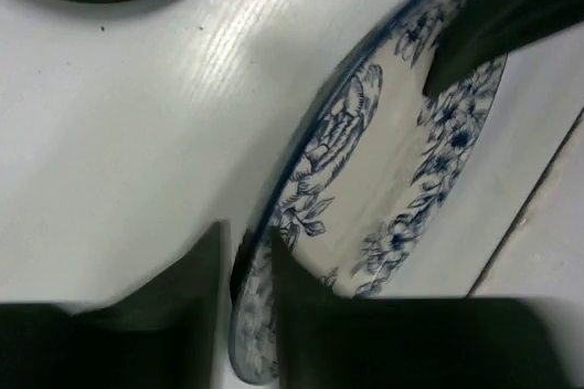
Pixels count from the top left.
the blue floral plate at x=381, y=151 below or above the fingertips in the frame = Above
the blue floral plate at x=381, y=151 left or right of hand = Right
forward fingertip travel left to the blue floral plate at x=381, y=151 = 7 centimetres
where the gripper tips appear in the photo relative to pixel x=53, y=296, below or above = Above
